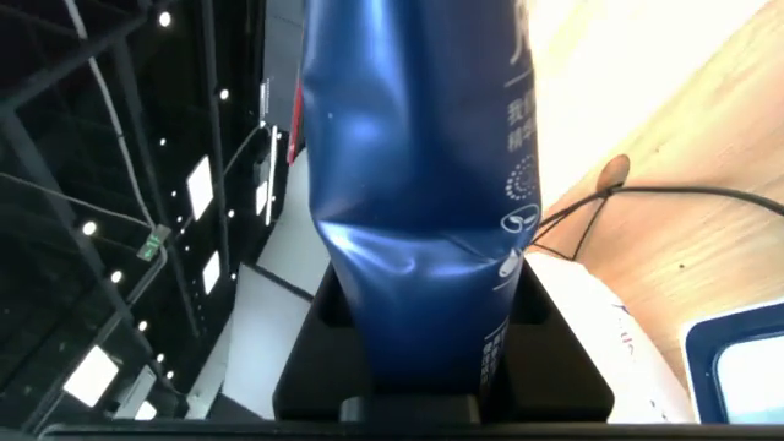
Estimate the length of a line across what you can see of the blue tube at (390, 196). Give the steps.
True span ≈ 3.3 cm
Edges: (310, 201), (538, 188)
Span in the image = √((538 − 310)² + (201 − 188)²) = 228 px
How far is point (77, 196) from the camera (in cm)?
288.0
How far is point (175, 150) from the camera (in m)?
3.504
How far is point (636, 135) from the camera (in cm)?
41.7
